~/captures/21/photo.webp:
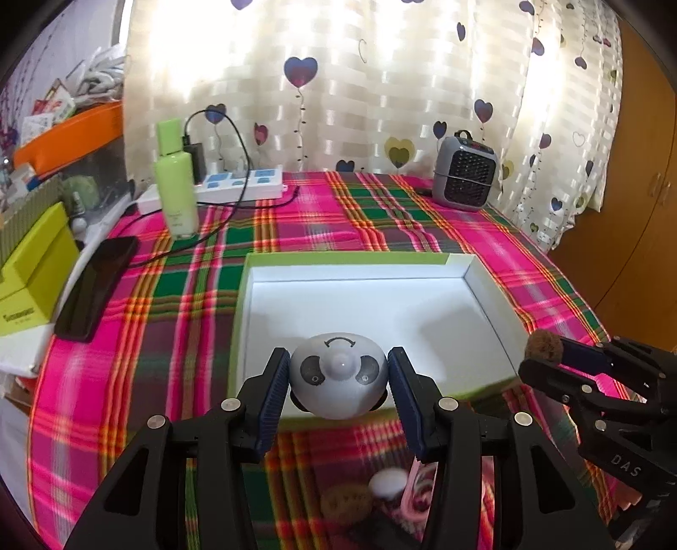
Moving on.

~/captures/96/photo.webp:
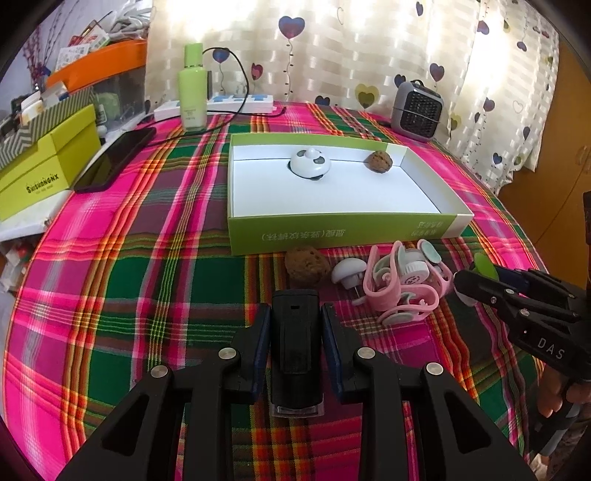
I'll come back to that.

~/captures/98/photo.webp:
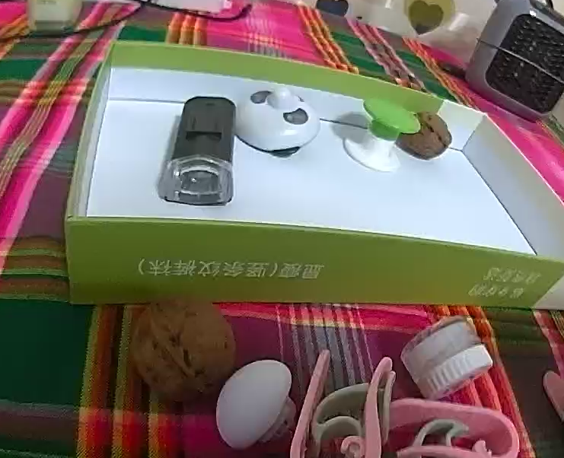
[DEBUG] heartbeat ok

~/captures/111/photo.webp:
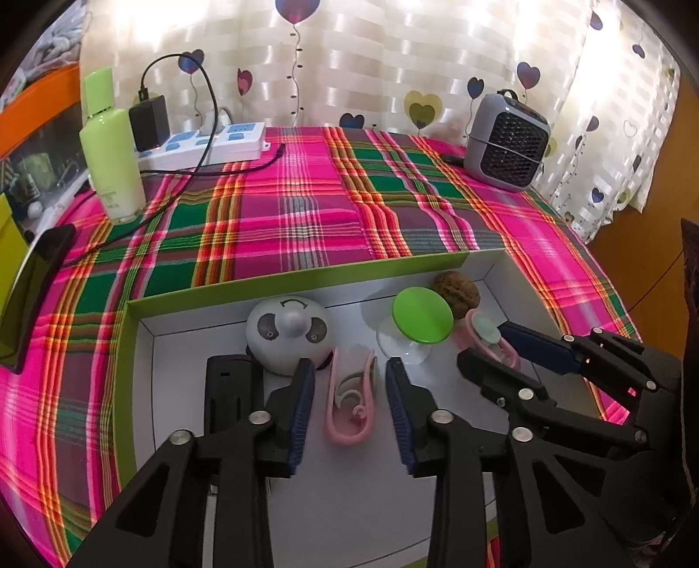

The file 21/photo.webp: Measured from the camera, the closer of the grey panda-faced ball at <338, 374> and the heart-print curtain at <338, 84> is the grey panda-faced ball.
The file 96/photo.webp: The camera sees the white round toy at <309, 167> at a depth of 9.0 inches.
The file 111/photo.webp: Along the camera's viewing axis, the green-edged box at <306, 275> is 5.2 inches out.
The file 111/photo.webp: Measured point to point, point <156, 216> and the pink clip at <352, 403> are 9.0 inches apart.
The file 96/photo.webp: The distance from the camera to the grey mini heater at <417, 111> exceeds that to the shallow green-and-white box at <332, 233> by 8.3 inches.
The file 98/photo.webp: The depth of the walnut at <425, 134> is 10.6 inches.
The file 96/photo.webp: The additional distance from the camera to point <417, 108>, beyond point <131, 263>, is 8.8 inches.
